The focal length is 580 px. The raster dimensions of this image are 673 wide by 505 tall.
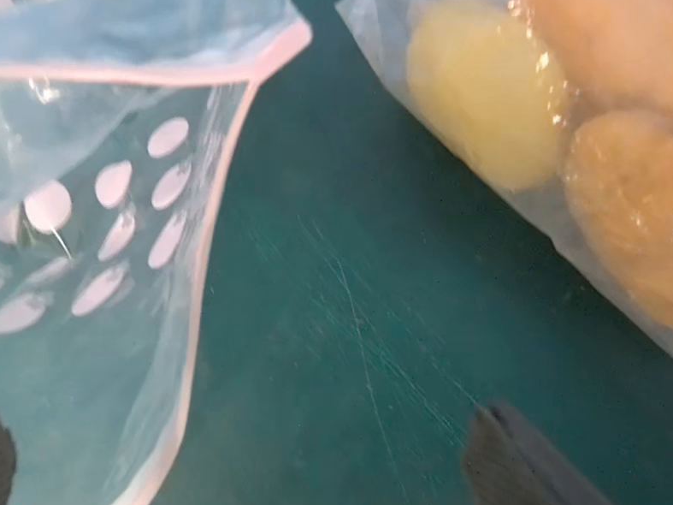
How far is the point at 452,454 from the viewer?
0.879 ft

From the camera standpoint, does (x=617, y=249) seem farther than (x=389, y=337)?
No

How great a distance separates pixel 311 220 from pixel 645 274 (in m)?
0.134

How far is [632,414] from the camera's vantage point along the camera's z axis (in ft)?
0.891

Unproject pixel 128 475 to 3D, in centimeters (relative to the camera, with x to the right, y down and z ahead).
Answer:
(-9.4, 9.0, 26.4)

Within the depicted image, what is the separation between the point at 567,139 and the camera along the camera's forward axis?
23.8 centimetres

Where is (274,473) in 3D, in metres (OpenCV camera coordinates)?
(-0.030, 0.085, 0.266)

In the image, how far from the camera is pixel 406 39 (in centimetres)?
26.5

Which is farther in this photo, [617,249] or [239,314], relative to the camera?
[239,314]

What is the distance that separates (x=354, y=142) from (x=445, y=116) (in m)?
0.055

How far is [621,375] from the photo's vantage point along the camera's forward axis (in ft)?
0.901

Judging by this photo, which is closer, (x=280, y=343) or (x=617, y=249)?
(x=617, y=249)

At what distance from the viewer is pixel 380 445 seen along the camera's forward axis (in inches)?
10.58

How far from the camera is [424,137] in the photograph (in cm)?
30.0

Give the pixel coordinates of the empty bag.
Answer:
[83,210]

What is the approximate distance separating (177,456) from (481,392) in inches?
5.26

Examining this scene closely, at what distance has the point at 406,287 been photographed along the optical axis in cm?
28.3

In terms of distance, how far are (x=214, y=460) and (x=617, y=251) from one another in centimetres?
18.0
